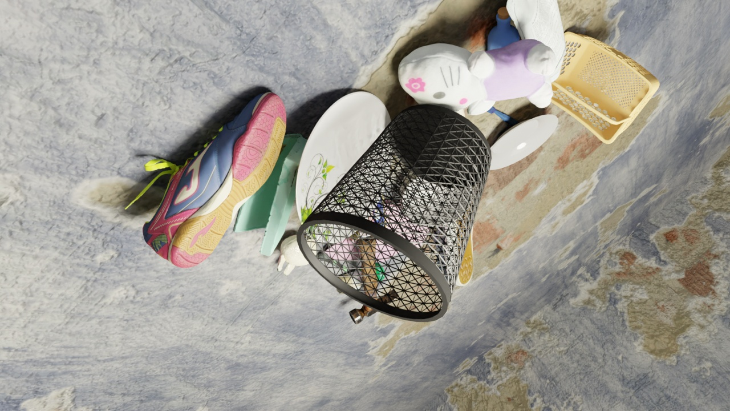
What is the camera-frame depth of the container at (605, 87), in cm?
92.5
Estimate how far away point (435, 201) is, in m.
0.945
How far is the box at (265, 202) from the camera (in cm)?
76.3
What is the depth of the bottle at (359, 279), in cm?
112.7
